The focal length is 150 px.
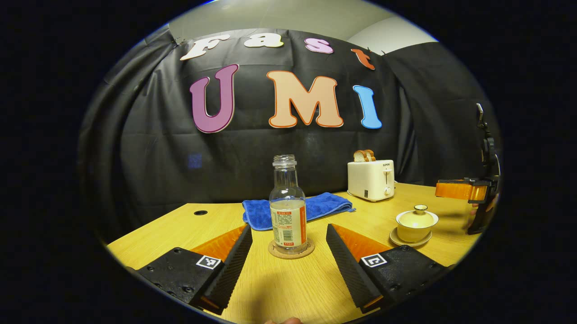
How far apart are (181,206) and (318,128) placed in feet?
2.53

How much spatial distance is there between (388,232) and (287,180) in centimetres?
27.0

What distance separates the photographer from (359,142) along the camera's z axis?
0.61 m

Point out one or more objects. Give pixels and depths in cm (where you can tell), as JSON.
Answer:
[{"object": "wooden table", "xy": [293, 288]}, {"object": "folded blue towel", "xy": [315, 204], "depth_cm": 41.9}, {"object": "clear uncapped water bottle", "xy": [287, 211]}, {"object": "pale yellow teacup", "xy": [414, 228]}, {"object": "white toaster", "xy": [371, 179], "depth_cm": 43.3}, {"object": "round cork coaster", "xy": [274, 252], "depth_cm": 23.2}]

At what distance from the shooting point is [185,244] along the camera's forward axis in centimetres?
22.6

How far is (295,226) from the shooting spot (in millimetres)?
215

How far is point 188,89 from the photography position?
50.3cm

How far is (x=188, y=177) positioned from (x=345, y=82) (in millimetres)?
943

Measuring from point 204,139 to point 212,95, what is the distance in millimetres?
233

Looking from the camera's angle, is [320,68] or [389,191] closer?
[389,191]

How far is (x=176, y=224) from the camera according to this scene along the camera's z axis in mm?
323

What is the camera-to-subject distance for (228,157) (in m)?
0.55

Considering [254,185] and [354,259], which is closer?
[354,259]

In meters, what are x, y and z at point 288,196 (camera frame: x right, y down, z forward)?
(0.000, 0.054, 0.214)

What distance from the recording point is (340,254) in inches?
3.83

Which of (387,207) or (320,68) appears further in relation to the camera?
(320,68)

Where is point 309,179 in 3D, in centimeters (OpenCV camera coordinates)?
(8.5, 7.0, 59.1)

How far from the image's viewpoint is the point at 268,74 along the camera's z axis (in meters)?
0.54
